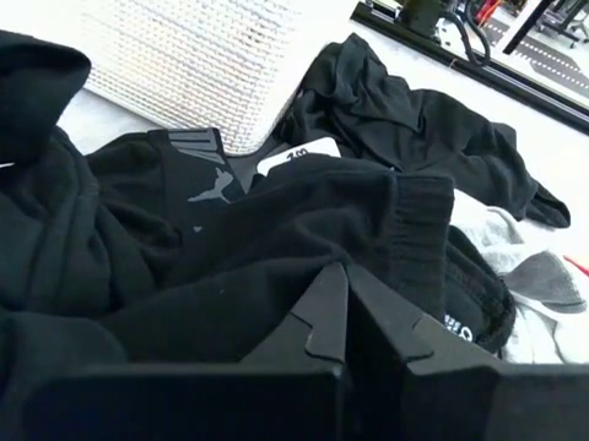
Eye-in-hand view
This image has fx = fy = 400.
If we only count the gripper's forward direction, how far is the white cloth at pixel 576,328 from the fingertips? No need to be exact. roughly 5 centimeters
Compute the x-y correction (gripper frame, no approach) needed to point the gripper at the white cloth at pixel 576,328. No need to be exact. 11 centimeters to the right, 5 centimeters down
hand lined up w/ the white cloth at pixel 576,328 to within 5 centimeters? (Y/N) N
